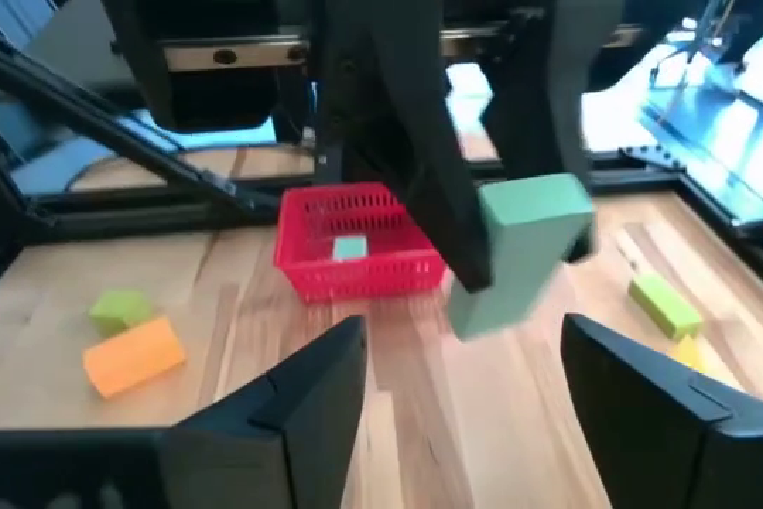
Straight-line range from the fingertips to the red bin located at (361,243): 0.33m.
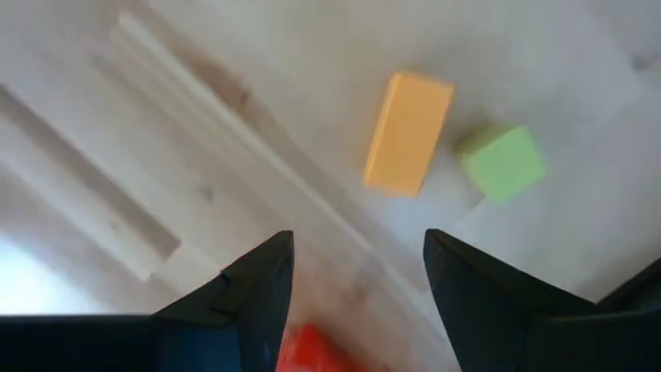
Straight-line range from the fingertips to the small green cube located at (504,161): 0.11m.
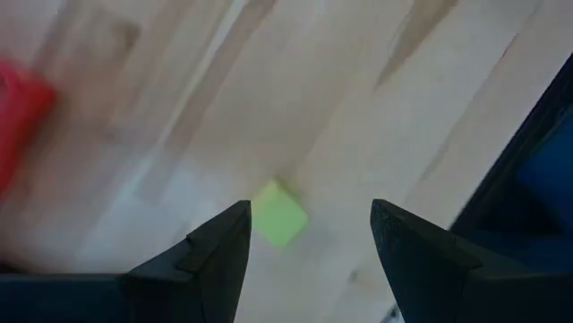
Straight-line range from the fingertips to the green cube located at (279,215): 0.11m.
